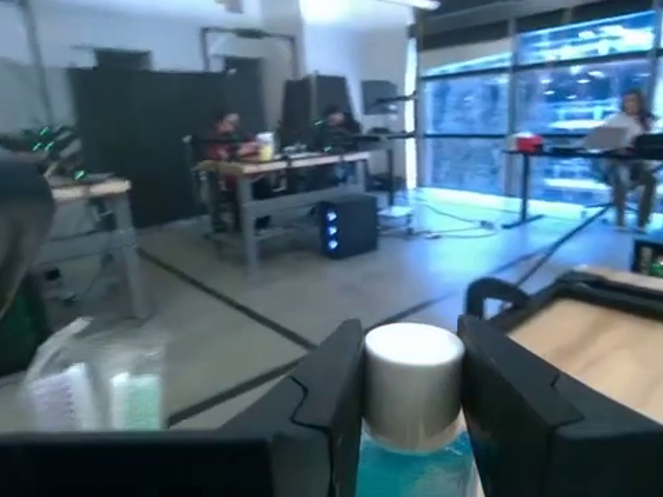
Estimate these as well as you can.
[INFO] the white cap located at x=413, y=351 depth (inches): 3.6
[INFO] gripper opening for the white cap located at x=413, y=351 (inches): 0.7
[INFO] the white cap located at x=413, y=351 overall length (inches): 1.0
